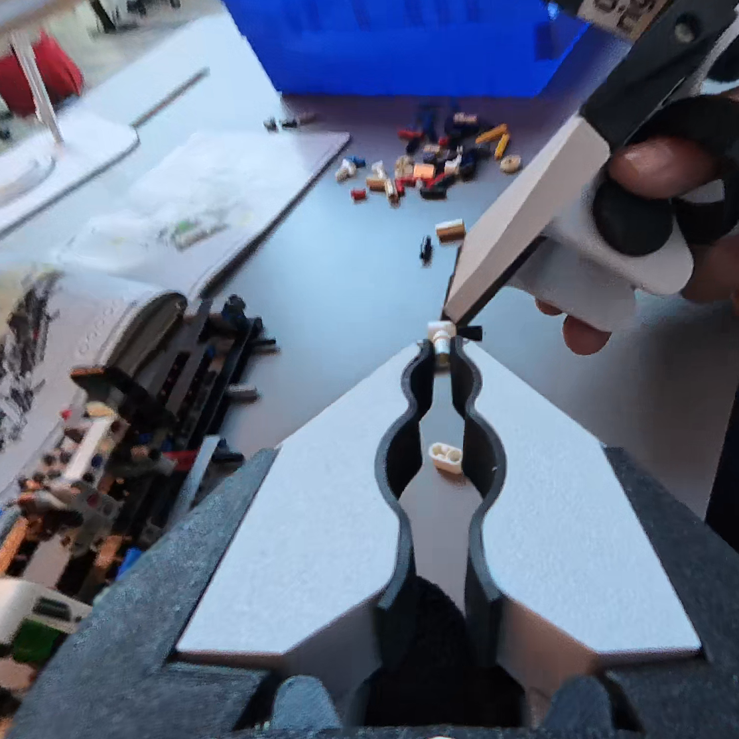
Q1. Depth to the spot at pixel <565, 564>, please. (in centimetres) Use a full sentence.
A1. The distance between the lens and the spot at pixel <565, 564> is 7.0 centimetres.

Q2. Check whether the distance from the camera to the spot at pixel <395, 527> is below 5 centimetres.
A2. No

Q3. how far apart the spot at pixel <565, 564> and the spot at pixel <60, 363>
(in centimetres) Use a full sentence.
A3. The actual distance between the spot at pixel <565, 564> and the spot at pixel <60, 363> is close to 32.9 centimetres.

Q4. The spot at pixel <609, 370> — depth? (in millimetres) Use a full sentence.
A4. The spot at pixel <609, 370> lies at roughly 217 millimetres from the camera.

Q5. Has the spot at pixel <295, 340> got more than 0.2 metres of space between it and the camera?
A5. Yes

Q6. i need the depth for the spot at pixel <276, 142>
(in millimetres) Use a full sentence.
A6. The estimated depth of the spot at pixel <276, 142> from the camera is 471 millimetres.

